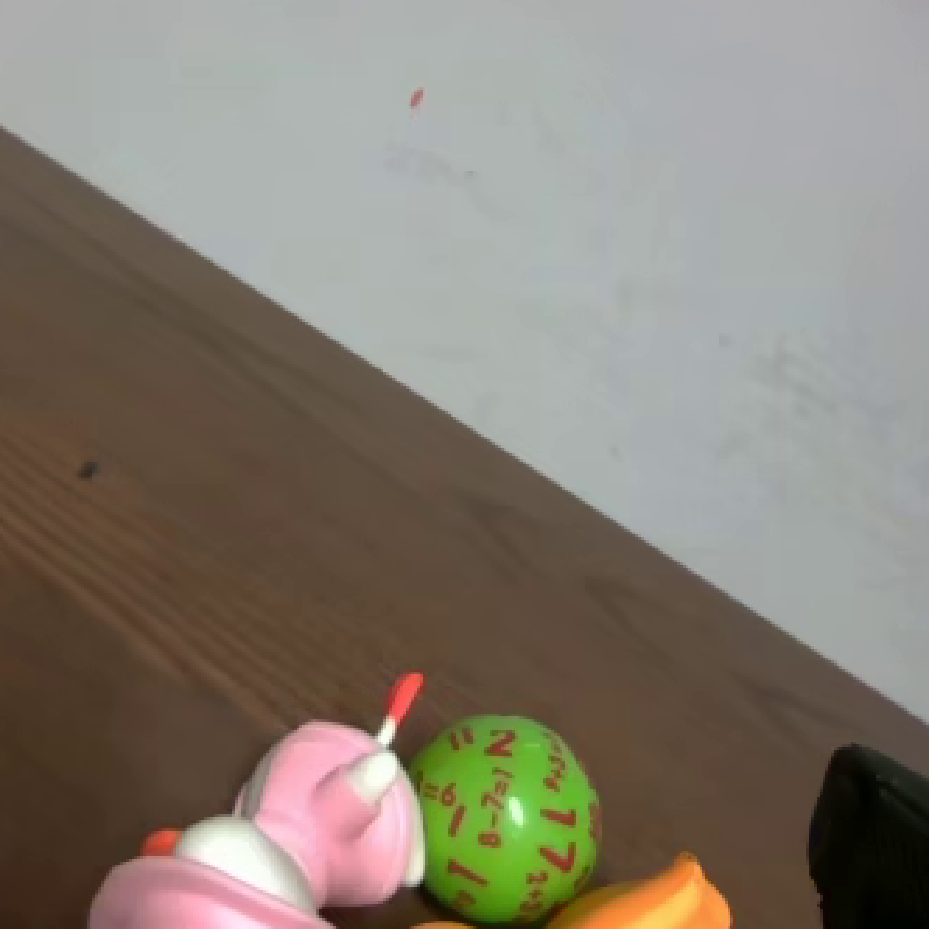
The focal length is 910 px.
The green numbered ball @ [507, 815] is on the left or the right of the end effector?
right
For alignment with the pink toy @ [264, 871], what lateral step should the arm take in cm?
left 2.5 cm
how far ahead of the gripper tips is the green numbered ball @ [507, 815] along its axis
(in cm)
13.0 cm
